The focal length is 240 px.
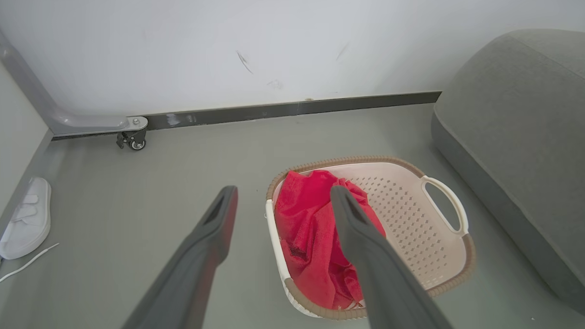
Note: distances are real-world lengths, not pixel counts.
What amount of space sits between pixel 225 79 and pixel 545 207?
70.9 centimetres

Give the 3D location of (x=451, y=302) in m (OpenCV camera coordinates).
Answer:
(0.289, 0.252, 0.427)

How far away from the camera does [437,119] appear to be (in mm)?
608

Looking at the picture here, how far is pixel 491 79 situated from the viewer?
0.47m

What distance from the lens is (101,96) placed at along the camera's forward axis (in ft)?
1.73

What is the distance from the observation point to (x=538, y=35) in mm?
430

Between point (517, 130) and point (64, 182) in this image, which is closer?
point (517, 130)

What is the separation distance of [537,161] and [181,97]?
0.76m

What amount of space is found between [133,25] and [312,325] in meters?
0.64

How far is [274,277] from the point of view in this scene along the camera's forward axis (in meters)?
0.43

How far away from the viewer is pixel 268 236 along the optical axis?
1.559 feet

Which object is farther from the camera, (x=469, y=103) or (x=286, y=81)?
(x=286, y=81)

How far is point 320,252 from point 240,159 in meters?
0.34

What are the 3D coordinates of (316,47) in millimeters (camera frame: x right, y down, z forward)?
(60, -294, 589)

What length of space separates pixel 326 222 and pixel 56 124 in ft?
2.00

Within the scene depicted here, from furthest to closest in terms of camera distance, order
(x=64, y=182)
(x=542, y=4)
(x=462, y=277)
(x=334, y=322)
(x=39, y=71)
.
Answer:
1. (x=542, y=4)
2. (x=64, y=182)
3. (x=39, y=71)
4. (x=334, y=322)
5. (x=462, y=277)

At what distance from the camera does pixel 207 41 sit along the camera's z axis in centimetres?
50.6

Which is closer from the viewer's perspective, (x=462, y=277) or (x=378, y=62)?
(x=462, y=277)

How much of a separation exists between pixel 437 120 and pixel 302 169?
43.4cm

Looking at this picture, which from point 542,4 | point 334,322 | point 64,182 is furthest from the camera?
point 542,4

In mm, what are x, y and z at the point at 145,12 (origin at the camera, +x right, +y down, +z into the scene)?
(-284, -295, 432)

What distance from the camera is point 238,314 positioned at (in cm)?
38.3

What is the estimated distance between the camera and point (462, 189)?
60.9cm
